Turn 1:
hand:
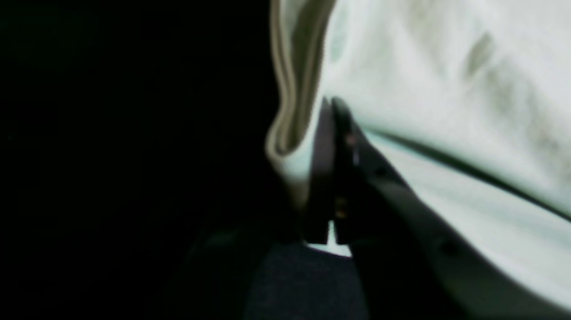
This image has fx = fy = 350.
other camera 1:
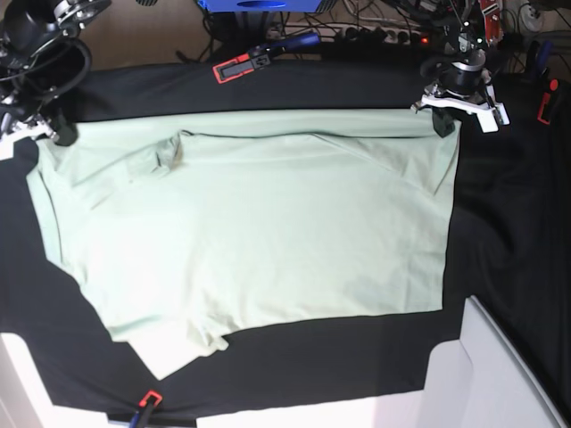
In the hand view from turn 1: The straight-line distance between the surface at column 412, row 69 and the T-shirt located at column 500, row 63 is 4.2 cm.
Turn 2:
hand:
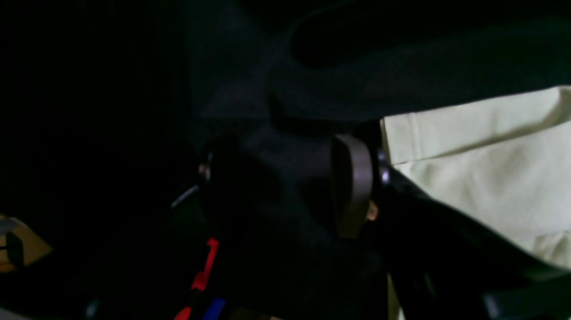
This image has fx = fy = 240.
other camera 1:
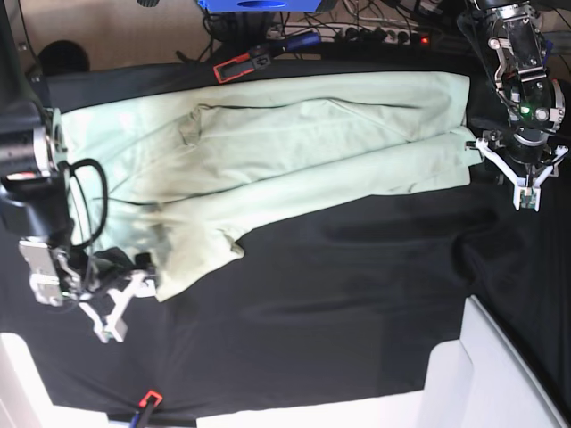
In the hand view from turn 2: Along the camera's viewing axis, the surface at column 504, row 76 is 14.9 cm out.
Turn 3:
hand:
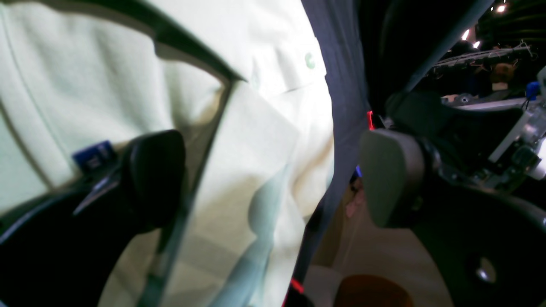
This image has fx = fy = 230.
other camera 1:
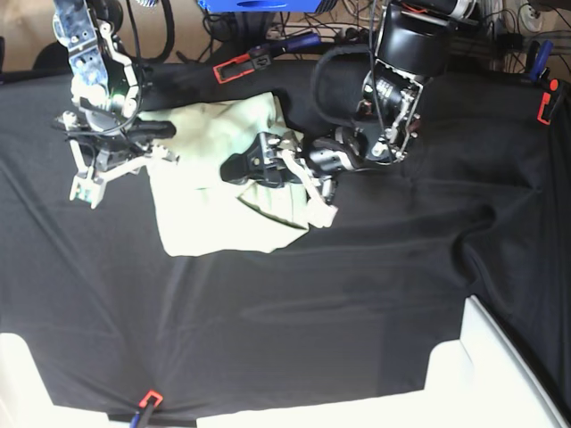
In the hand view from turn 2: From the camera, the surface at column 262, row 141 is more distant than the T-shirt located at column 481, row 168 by 7.3 cm.
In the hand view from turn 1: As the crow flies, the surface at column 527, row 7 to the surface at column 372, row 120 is 10.3 cm.
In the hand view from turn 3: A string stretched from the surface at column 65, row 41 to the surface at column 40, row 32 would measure 0.6 cm.
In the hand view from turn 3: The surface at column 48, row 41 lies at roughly 7.4 cm from the camera.
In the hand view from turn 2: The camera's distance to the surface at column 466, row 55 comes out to 15.8 cm.
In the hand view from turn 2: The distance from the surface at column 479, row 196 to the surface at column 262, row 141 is 16.7 cm.
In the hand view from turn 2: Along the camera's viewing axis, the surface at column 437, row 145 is 16.1 cm out.
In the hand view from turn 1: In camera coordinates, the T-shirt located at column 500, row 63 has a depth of 14.0 cm.
